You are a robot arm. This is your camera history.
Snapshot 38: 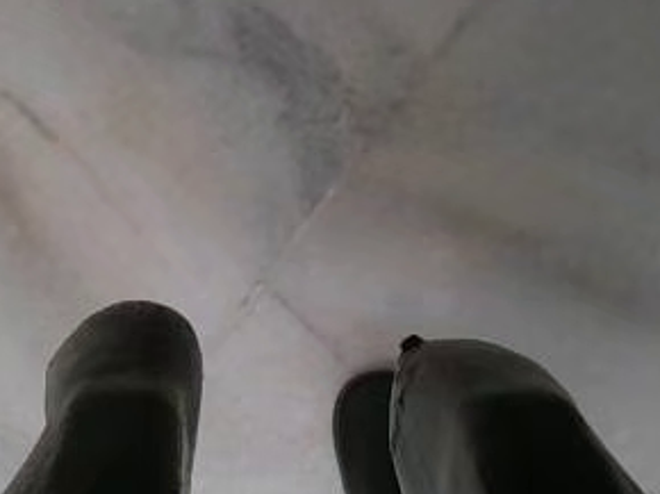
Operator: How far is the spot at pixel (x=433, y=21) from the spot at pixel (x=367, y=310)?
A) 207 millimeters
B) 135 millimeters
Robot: A
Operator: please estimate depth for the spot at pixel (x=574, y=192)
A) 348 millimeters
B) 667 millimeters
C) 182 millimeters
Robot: B
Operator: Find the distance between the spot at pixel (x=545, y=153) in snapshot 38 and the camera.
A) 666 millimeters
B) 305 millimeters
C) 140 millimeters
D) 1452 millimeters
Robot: A
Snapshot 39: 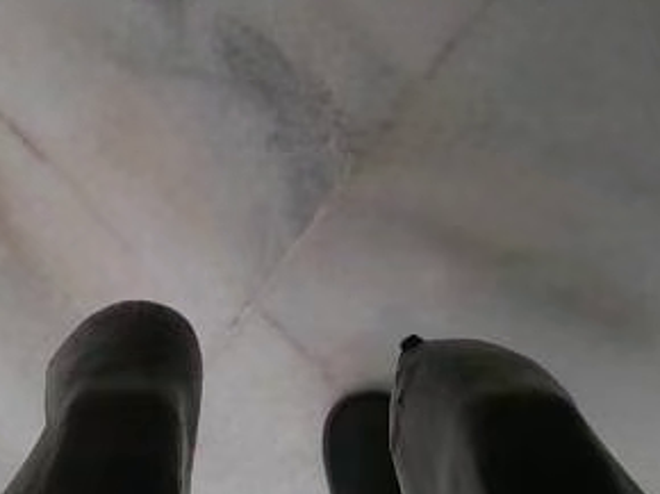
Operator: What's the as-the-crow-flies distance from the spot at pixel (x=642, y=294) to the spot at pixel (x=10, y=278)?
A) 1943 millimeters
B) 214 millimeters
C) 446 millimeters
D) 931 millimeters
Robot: C
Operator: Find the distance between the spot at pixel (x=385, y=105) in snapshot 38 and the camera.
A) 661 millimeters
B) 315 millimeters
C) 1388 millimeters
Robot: A
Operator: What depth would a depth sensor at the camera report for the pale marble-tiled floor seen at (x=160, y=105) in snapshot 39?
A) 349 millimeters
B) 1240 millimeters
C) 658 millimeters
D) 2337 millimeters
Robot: C
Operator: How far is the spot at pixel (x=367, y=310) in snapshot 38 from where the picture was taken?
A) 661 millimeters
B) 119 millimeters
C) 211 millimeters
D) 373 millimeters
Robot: A
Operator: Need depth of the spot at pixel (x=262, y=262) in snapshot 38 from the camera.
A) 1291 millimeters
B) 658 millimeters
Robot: B
